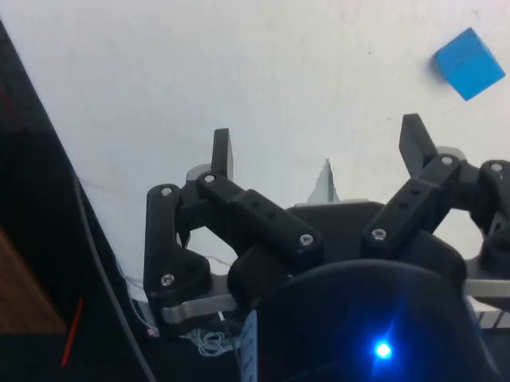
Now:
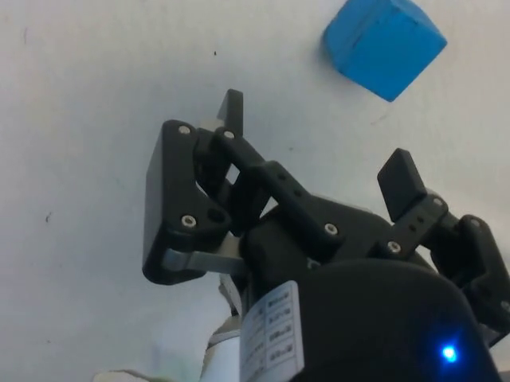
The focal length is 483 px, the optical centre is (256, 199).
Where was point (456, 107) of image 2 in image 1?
[494, 112]
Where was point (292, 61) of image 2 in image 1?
[410, 66]
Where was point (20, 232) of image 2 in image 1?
[199, 140]
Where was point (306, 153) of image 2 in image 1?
[397, 123]
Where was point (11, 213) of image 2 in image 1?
[201, 127]
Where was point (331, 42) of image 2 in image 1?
[441, 60]
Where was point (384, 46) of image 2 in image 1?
[473, 69]
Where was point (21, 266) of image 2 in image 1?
[187, 164]
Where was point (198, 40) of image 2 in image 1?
[363, 43]
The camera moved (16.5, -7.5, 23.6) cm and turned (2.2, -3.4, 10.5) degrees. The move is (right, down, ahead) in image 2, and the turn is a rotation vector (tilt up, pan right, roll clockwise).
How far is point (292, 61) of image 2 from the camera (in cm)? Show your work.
In image 1: (410, 66)
Lens distortion: small
Corrected for the turn = (410, 66) rotated by (-2.2, 3.4, -10.5) degrees = (415, 55)
Shift in x = 415 − 292 = 123 px
Pixels from centre = 415 − 256 = 159 px
Depth = (focal length × move right − pixels from centre × move ahead) ÷ shift = (483 × 16.5 − 159 × 23.6) ÷ 123 = (7969.5 − 3752.4) ÷ 123 = 4217.1 ÷ 123 = 34.3 cm
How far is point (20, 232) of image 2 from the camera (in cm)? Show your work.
In image 1: (199, 140)
Lens distortion: small
Corrected for the turn = (199, 140) rotated by (-2.2, 3.4, -10.5) degrees = (220, 168)
Shift in x = 220 − 20 = 200 px
Pixels from centre = 220 − 256 = -36 px
Depth = (focal length × move right − pixels from centre × move ahead) ÷ shift = (483 × 16.5 − (-36) × 23.6) ÷ 200 = (7969.5 − (-849.6)) ÷ 200 = 8819.1 ÷ 200 = 44.1 cm
